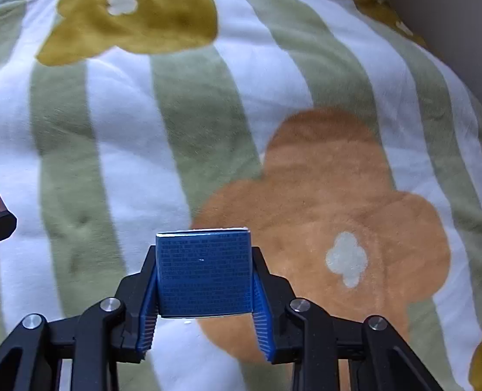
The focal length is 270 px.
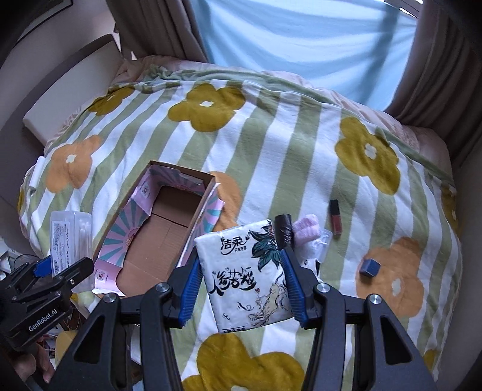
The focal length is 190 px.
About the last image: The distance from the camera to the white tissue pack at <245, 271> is nine centimetres.
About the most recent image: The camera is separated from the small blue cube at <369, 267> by thirty-four centimetres.
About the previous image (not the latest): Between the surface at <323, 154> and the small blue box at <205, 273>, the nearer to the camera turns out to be the small blue box at <205, 273>.
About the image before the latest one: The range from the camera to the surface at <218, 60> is twenty-six centimetres.
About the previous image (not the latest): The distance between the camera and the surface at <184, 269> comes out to nine centimetres.
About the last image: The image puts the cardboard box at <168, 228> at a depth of forty-two centimetres.
